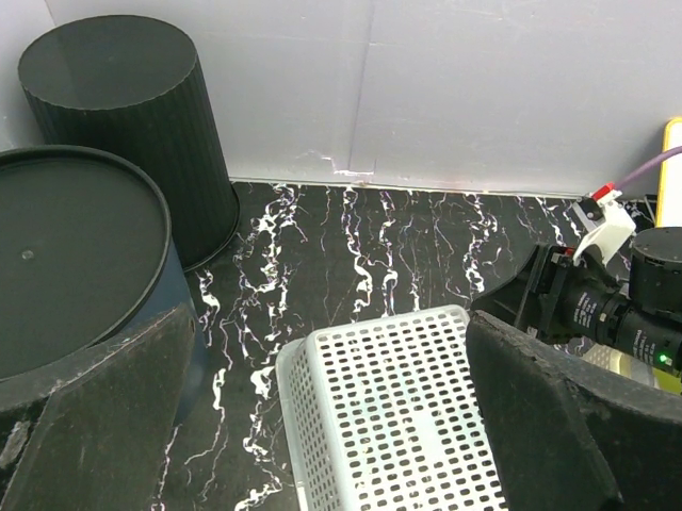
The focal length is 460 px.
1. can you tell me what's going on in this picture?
a gripper's dark jaws are over a black surface with white marble-like veins, with a white perforated plastic basket, two dark round containers on the left and a black robot arm or gripper with a cable on the right.
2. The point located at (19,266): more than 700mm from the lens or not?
No
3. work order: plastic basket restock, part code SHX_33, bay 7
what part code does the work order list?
it's SHX_33
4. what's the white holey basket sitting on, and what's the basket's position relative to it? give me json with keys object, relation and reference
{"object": "white holey basket", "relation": "on", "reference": "black marble-patterned surface"}
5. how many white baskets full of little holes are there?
there's just one white basket with holes.
